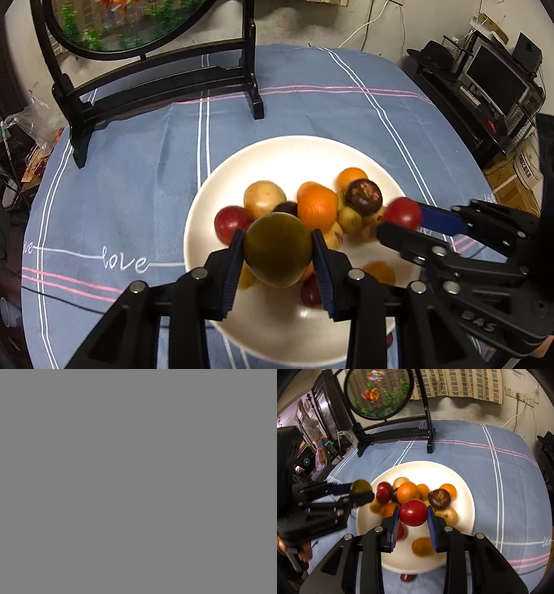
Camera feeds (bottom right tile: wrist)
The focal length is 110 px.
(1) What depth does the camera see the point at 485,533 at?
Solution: Approximately 16 centimetres.
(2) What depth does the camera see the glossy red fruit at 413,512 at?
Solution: Approximately 10 centimetres.
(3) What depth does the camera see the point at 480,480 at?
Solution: Approximately 23 centimetres.
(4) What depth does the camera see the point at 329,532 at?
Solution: Approximately 6 centimetres.
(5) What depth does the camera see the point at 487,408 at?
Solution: Approximately 57 centimetres.
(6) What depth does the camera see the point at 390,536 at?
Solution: Approximately 7 centimetres.
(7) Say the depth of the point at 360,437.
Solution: Approximately 44 centimetres.
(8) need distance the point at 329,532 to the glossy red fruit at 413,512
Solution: Approximately 9 centimetres.
